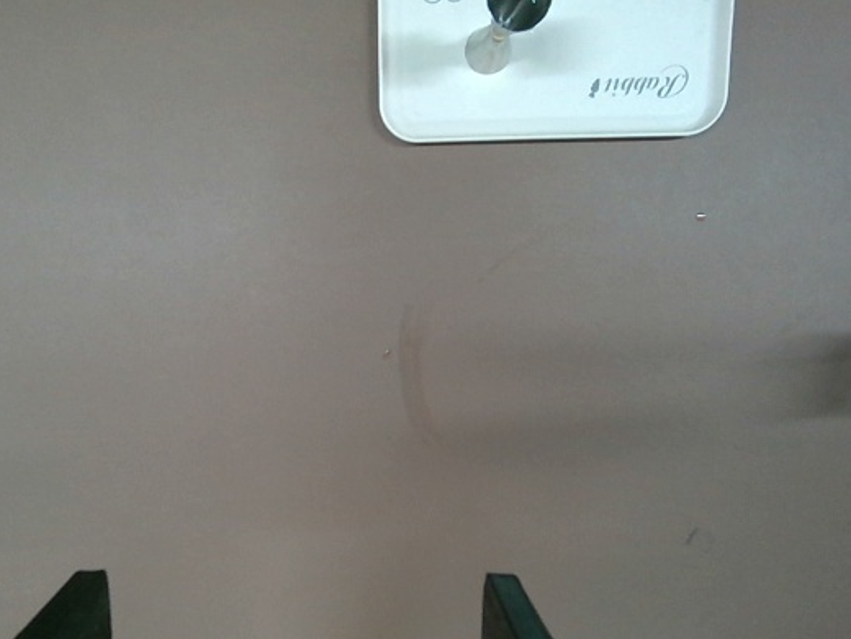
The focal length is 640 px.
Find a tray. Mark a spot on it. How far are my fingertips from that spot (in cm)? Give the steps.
Where the fingertips would meet: pixel (295, 612), depth ≈ 16.4 cm
Tray: pixel (624, 36), depth ≈ 55.8 cm
Forward = object depth - fingertip depth = 55.8 - 16.4 = 39.4 cm
Right of the fingertips ≈ 26.7 cm
Down from the fingertips ≈ -36.0 cm
Distance = sqrt(forward^2 + right^2 + down^2) = sqrt(39.4^2 + 26.7^2 + (-36.0)^2) = 59.7 cm
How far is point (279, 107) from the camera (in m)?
0.578
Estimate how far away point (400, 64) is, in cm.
56.7
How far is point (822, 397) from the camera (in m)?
0.606
